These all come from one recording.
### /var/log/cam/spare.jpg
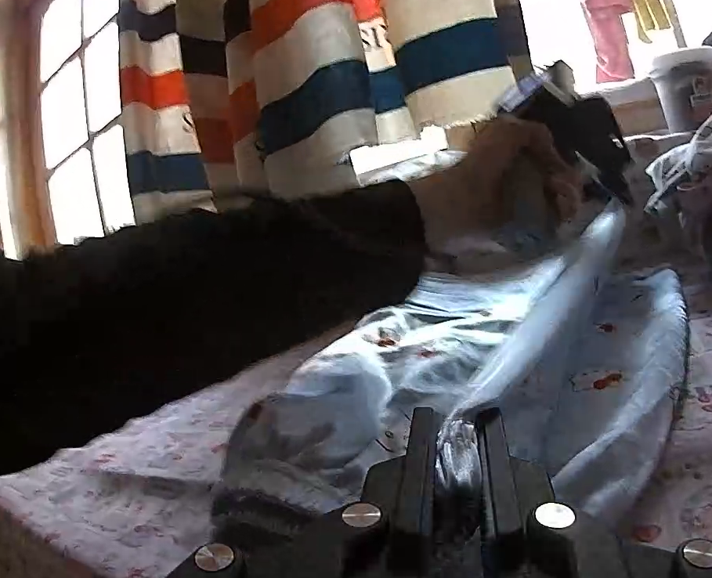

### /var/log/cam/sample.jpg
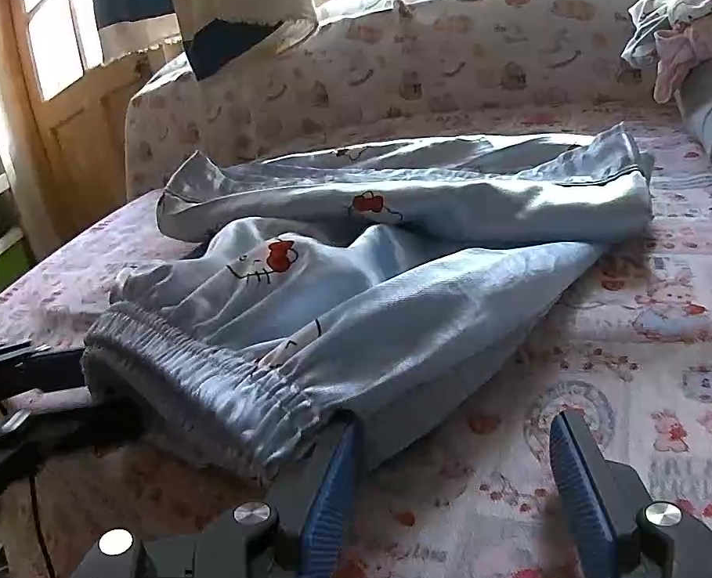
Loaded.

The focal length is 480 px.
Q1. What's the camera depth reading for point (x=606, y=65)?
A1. Around 43.3cm.

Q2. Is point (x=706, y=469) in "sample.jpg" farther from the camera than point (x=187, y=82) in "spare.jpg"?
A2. No.

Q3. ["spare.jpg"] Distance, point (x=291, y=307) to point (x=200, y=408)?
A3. Around 23.6cm.

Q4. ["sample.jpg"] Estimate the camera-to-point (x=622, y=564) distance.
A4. Around 6.0cm.

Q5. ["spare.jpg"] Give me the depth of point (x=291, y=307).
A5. Around 23.5cm.

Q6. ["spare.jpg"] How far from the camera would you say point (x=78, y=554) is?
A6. Around 21.4cm.

